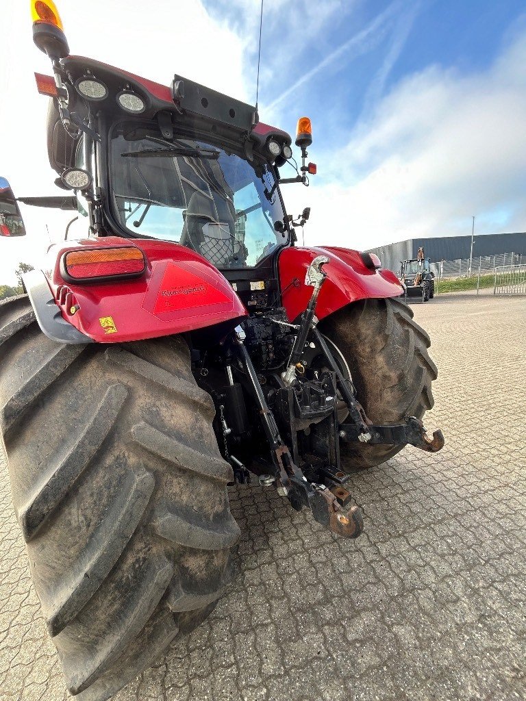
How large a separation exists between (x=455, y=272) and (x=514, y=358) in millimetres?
28236

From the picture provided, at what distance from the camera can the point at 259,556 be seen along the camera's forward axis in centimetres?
171

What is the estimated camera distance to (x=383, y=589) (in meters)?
1.48

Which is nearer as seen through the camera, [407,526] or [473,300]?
[407,526]

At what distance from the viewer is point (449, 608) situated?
4.53ft

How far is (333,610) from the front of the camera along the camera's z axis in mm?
1397

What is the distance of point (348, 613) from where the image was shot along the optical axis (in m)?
1.38

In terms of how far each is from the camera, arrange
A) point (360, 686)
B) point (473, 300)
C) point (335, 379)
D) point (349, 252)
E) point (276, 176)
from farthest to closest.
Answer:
point (473, 300)
point (276, 176)
point (349, 252)
point (335, 379)
point (360, 686)

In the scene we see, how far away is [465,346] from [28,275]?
6816 millimetres

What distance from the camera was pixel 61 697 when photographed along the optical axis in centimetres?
118

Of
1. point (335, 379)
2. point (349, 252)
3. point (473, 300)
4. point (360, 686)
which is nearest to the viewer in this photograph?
point (360, 686)

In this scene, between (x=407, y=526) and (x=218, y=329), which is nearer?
(x=218, y=329)

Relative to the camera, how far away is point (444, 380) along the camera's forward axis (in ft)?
14.3

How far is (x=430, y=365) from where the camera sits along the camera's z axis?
1972 mm

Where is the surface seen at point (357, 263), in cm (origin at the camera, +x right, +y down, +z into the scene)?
(56, -51, 195)

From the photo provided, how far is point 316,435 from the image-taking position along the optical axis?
1.75 m

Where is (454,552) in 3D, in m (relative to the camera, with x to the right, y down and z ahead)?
(0.96, 1.01, 1.66)

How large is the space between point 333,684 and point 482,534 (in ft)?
3.69

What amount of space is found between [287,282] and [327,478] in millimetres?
1213

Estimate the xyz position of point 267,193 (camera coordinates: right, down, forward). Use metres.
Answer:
(0.03, -1.12, 2.36)

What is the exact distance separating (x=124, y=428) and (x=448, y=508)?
197 cm

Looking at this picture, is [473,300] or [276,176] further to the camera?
[473,300]

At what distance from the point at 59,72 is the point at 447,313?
40.5 feet
